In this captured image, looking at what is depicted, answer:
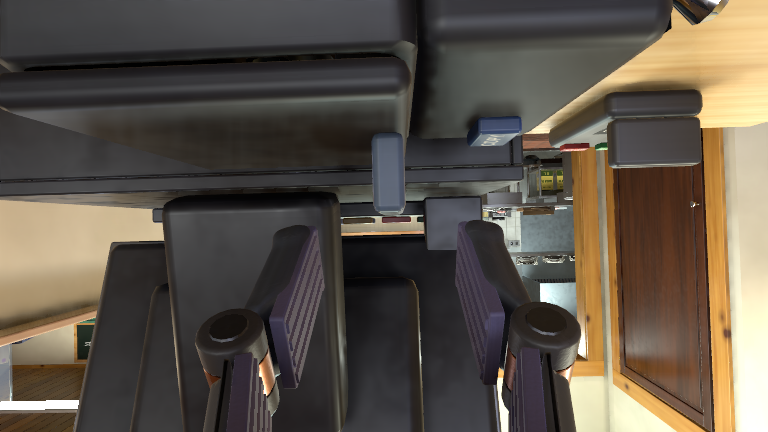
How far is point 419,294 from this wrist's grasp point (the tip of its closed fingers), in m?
0.318

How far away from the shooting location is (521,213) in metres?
7.511

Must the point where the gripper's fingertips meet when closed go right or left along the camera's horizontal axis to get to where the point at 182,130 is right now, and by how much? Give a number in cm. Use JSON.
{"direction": "left", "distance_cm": 7.1}

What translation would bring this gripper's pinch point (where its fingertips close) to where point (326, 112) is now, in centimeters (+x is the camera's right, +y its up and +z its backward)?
(-1.9, 5.1, 0.0)

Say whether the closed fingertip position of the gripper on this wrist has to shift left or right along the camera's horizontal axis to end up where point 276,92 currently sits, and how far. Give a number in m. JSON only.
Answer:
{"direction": "left", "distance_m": 0.030}

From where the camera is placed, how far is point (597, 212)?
292.4 cm

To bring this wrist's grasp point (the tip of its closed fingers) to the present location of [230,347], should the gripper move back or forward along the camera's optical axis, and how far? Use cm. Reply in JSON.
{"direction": "back", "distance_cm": 4.0}

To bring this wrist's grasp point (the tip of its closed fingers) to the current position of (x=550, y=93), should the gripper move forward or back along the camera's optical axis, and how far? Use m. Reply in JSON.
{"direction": "forward", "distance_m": 0.032}

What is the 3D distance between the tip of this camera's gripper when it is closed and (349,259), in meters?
0.329

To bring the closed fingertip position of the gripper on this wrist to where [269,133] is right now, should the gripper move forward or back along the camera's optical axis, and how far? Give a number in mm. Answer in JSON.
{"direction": "forward", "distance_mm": 28}

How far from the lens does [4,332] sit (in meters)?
0.904

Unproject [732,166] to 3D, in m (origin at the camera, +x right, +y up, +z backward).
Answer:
(1.393, 0.198, -1.784)

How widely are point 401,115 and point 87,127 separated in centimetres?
10.2

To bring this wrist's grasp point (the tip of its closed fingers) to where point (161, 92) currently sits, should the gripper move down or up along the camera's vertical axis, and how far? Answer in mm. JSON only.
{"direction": "up", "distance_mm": 53}

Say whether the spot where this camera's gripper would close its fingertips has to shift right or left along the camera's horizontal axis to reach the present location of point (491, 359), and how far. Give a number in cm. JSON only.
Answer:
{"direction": "right", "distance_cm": 2.5}

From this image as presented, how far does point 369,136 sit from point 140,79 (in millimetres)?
80

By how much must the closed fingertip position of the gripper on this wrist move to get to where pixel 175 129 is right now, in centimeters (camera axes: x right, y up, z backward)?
(-7.2, 4.9, -1.7)

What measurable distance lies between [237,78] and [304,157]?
10.2cm

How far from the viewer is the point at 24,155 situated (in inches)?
12.50

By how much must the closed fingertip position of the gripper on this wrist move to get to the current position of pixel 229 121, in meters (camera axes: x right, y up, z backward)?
(-0.051, 0.050, -0.008)
